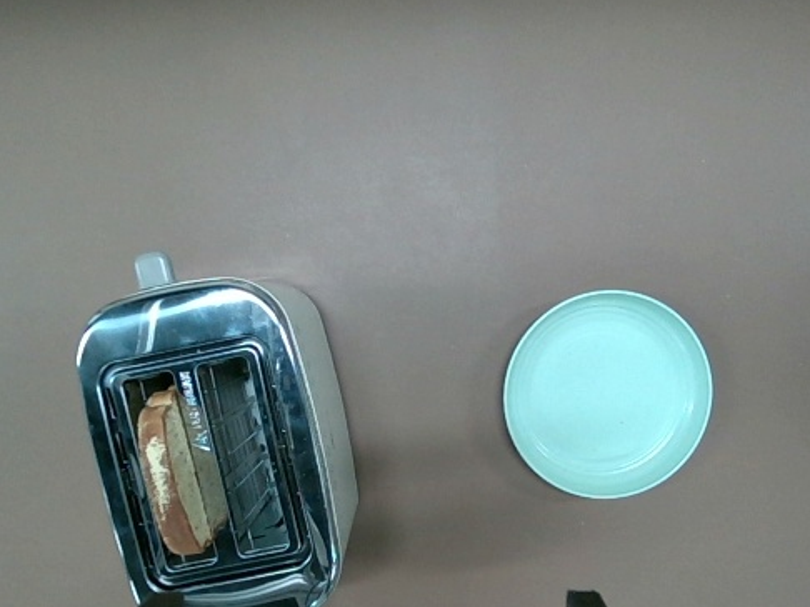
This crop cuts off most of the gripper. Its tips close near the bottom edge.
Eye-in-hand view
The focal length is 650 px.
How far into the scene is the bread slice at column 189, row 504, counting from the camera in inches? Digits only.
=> 16.3
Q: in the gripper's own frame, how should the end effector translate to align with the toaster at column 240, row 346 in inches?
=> left by 4.3, then up by 1.9
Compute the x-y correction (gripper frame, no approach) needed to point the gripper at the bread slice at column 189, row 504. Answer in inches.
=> left by 5.4, then down by 2.0
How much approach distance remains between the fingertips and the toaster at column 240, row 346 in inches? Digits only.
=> 10.9
